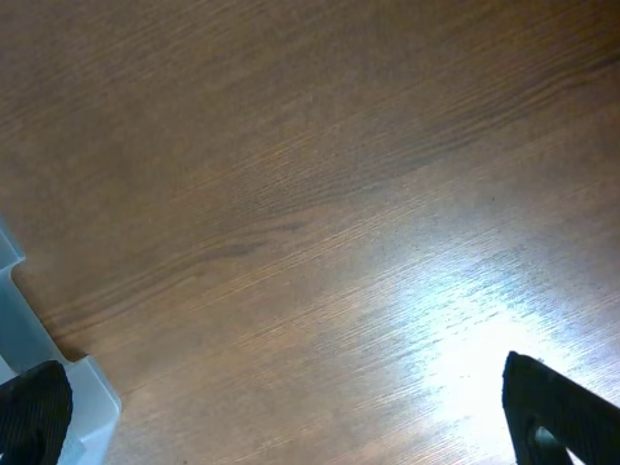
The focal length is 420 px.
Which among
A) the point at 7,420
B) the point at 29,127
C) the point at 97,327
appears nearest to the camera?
the point at 7,420

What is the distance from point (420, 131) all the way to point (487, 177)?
73 mm

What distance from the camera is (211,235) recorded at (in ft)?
1.185

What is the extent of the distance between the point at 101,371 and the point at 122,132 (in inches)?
8.52

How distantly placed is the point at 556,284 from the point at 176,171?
0.357 m

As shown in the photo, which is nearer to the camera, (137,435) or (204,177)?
(204,177)

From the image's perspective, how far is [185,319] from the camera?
370 millimetres

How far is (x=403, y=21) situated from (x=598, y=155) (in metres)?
0.209

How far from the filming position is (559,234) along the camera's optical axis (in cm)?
39.8

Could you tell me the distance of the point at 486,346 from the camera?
40.7 cm

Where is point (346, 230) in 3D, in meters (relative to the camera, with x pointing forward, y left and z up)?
(0.374, -0.031, 0.002)

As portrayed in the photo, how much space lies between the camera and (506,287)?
15.74 inches

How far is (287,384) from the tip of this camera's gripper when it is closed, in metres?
0.315

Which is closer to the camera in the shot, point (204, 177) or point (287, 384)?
point (204, 177)

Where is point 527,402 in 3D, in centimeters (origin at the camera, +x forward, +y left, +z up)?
(8.9, -4.4, -3.4)

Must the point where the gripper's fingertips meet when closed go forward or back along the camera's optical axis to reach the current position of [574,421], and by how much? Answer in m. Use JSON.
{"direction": "back", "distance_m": 0.018}

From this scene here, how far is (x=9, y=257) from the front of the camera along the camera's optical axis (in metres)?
0.331

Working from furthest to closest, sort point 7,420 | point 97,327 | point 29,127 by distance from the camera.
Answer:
point 97,327 > point 29,127 > point 7,420

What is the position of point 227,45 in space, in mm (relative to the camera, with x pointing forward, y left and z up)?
(339, 68, 154)

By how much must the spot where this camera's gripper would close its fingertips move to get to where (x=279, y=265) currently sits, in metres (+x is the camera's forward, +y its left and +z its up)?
(0.278, 0.018, 0.005)

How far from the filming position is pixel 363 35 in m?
0.351

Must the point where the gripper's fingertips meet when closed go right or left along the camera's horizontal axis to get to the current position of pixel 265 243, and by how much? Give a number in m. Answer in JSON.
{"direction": "left", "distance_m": 0.030}

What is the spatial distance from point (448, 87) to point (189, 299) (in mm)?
290

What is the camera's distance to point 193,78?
0.340m

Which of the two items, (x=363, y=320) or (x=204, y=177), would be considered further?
(x=363, y=320)

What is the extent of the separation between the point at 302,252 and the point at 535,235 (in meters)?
0.210

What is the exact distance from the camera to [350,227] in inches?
14.75
